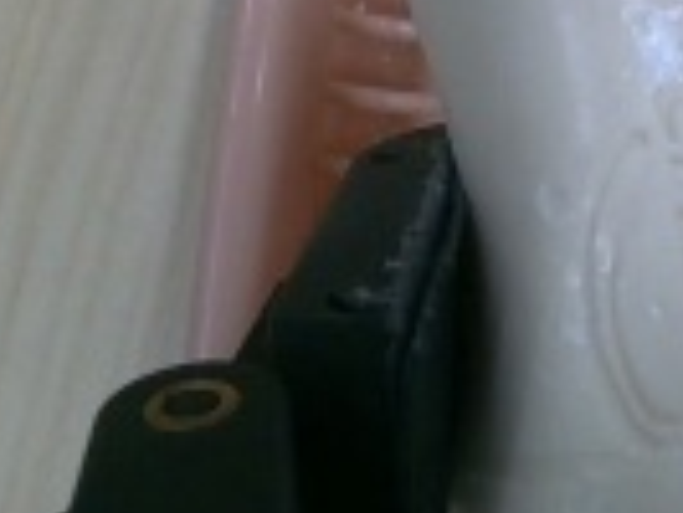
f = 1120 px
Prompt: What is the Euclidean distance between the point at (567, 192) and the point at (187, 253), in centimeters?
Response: 10.6

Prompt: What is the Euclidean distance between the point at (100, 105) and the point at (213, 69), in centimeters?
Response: 1.7

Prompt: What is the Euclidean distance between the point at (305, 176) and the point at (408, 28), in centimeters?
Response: 2.4

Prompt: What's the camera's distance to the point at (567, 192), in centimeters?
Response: 7.2

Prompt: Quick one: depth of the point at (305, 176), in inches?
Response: 5.7

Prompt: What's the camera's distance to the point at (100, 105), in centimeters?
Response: 17.4

